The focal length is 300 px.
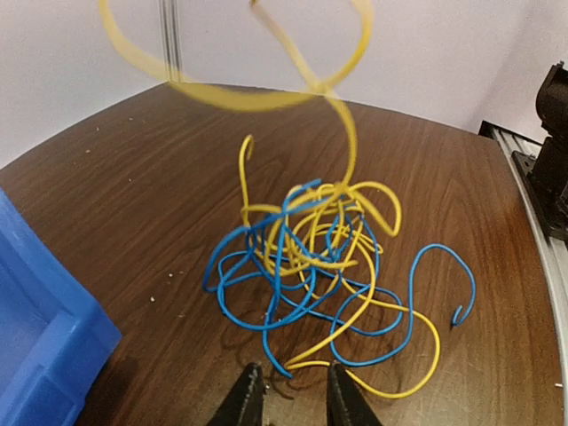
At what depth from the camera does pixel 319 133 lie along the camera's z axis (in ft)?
1.217

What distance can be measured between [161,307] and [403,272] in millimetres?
162

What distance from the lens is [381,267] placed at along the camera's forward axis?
0.200 metres

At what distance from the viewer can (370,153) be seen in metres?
0.332

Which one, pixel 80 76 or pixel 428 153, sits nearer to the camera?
pixel 428 153

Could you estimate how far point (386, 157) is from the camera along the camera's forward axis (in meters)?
0.326

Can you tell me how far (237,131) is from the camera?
37.0 cm

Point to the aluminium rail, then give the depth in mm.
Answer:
[549, 252], 210 mm

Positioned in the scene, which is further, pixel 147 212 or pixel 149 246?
pixel 147 212

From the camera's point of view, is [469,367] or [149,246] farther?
[149,246]

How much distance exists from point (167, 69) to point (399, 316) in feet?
2.439

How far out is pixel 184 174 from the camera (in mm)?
287

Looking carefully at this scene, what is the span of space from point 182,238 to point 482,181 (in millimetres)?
323

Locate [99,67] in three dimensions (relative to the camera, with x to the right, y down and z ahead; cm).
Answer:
(-38.8, -31.5, 46.4)

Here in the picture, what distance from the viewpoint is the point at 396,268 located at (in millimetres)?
199

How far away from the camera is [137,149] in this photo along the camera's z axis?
336mm

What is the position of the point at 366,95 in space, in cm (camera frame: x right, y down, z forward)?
(14.5, -24.4, 52.7)

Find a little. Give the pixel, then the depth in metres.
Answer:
(275, 362), 0.144 metres

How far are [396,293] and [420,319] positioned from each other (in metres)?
0.024
